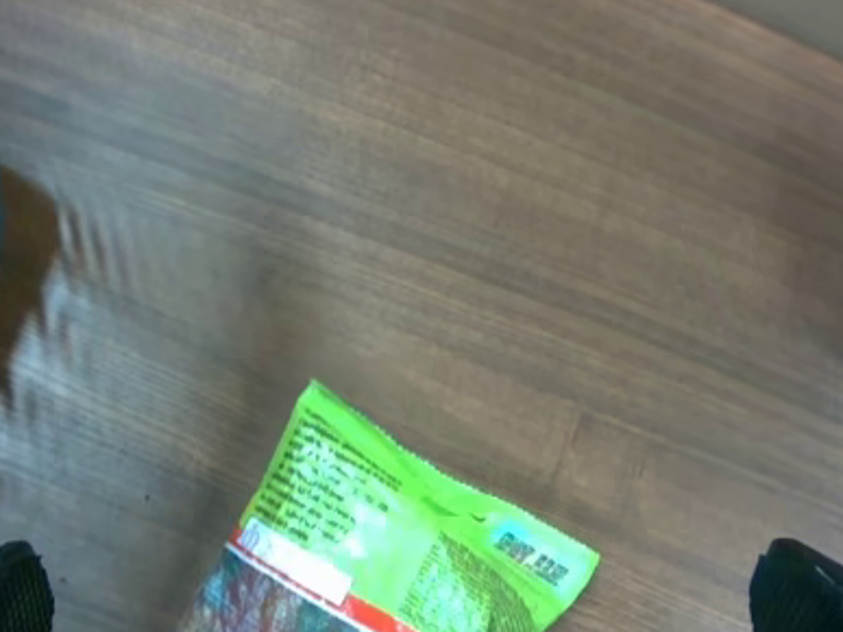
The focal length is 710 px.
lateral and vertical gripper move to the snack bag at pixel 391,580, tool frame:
0.004 m left, 0.133 m down.
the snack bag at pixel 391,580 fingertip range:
0.187 m.
